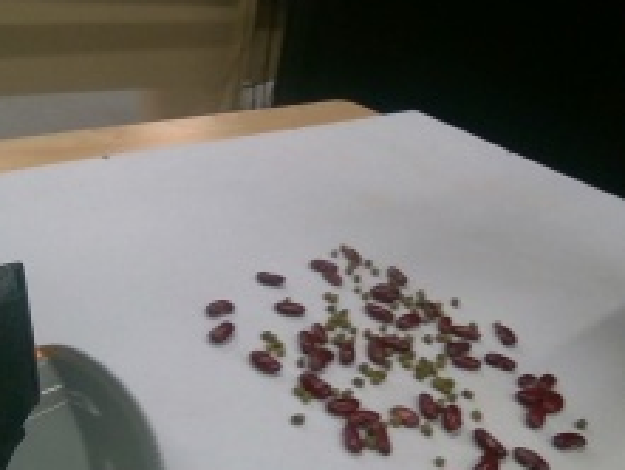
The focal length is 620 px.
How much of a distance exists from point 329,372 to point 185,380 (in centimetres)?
6.9

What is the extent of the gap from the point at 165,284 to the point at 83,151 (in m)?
0.23

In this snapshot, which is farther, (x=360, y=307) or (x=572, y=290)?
(x=572, y=290)

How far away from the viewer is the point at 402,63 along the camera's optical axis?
1277 millimetres

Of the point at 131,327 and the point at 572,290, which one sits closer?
the point at 131,327

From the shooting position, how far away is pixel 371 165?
0.54 m

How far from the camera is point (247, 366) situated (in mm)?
280

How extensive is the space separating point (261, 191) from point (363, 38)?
1.00 meters

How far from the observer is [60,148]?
496 millimetres

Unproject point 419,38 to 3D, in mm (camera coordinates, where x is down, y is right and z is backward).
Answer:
(-378, 205, -1229)

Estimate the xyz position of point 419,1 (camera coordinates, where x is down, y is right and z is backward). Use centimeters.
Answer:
(-44.2, 20.1, -121.2)

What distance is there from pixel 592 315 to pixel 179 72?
155.1cm

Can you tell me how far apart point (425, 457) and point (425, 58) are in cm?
108.0

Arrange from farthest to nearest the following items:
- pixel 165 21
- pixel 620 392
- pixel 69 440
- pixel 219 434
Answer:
1. pixel 165 21
2. pixel 620 392
3. pixel 219 434
4. pixel 69 440

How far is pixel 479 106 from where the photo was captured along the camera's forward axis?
1145 mm

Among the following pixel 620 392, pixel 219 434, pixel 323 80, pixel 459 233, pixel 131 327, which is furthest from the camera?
pixel 323 80

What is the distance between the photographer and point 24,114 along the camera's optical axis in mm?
1519

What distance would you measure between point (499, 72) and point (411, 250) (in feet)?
2.57

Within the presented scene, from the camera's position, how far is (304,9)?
59.23 inches

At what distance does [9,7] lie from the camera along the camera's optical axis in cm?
140.0

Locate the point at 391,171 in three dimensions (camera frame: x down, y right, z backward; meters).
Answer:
(-0.054, 0.067, -0.543)

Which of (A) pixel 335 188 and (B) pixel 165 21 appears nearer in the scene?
(A) pixel 335 188

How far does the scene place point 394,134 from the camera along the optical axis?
0.64 meters
